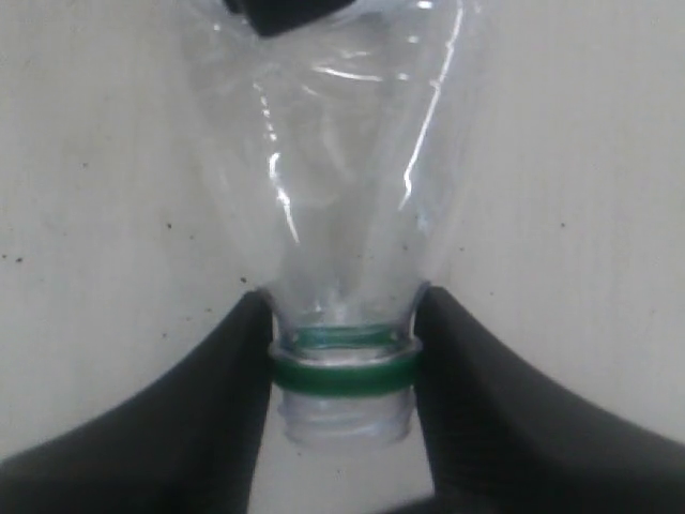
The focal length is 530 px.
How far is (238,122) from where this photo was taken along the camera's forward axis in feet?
0.480

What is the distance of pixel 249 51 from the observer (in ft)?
0.477

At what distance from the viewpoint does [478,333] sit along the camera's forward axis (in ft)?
0.333

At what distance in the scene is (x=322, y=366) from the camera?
0.349 ft

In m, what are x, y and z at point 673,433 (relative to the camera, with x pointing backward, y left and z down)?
(-0.144, -0.090, 0.054)

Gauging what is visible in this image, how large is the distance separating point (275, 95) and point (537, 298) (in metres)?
0.091

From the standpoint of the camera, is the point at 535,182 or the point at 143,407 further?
the point at 535,182

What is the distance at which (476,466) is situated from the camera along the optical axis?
8.4 centimetres

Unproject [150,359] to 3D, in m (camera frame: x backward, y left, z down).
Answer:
(-0.144, 0.052, 0.034)

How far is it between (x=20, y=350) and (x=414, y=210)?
4.48 inches

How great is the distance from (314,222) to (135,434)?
0.083m

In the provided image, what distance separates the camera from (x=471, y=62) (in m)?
0.146

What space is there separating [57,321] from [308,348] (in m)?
0.078

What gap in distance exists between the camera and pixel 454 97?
146mm

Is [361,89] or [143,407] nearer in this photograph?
[143,407]

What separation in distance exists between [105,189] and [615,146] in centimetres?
14.1

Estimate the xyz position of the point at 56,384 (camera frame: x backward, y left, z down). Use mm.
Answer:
(-144, 77, 41)

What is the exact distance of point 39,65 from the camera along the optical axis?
146 millimetres

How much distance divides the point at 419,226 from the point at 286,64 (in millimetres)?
57

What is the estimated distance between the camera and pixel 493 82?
0.480 feet
